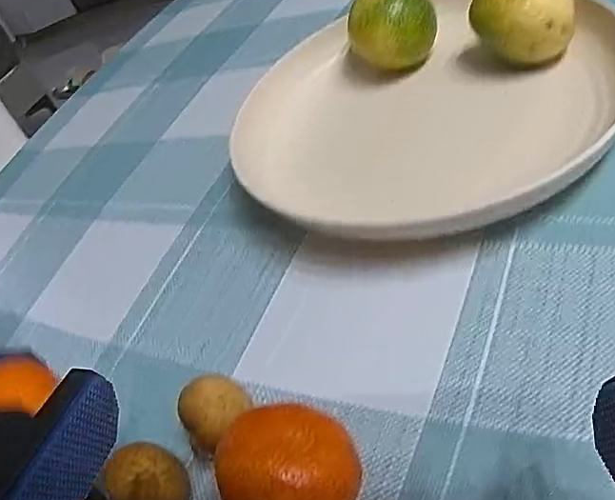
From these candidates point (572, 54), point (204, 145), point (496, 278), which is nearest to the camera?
point (496, 278)

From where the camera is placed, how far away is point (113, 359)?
24.5 cm

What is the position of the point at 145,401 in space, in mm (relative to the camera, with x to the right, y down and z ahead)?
(-65, 61, 223)

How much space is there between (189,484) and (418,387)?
8.5 centimetres

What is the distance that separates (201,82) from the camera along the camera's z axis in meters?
0.406

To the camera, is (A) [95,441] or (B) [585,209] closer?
(A) [95,441]

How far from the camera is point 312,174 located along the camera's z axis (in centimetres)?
27.6

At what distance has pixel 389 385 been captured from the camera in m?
0.192

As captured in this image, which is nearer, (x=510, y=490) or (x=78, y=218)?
(x=510, y=490)

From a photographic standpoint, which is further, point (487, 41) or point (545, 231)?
point (487, 41)

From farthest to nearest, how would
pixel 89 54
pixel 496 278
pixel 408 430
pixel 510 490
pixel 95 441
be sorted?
pixel 89 54 > pixel 496 278 > pixel 408 430 > pixel 510 490 > pixel 95 441

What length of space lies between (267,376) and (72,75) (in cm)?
232.8

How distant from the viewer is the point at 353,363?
20.4 centimetres

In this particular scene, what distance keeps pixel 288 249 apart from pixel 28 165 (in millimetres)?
303

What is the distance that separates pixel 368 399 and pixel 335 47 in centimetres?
22.0

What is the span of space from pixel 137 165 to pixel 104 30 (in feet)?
8.172

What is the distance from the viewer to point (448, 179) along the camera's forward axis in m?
0.241

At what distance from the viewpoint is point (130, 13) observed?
248.8 centimetres

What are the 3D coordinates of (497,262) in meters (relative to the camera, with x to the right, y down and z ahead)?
(0.070, 0.005, 0.209)

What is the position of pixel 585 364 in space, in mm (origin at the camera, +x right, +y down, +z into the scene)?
(87, 37, 168)

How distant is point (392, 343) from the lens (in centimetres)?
20.3

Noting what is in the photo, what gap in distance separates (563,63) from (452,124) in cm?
7.0

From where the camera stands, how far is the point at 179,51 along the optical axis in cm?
47.1
